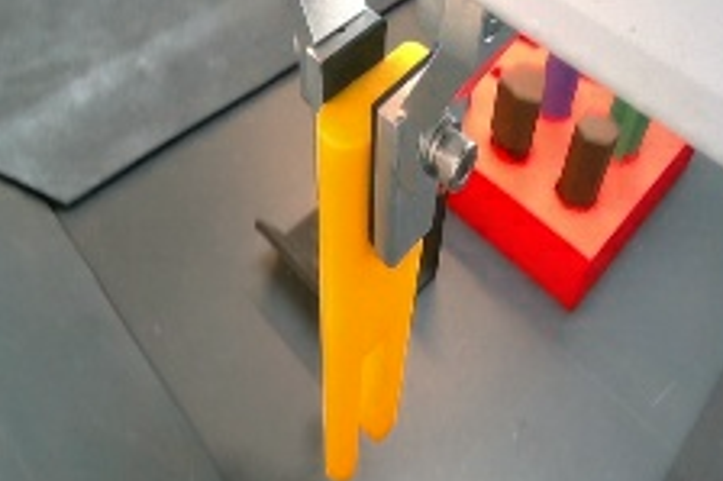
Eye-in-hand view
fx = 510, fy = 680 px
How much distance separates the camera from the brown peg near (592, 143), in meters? about 0.382 m
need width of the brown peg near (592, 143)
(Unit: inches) about 1.0 in
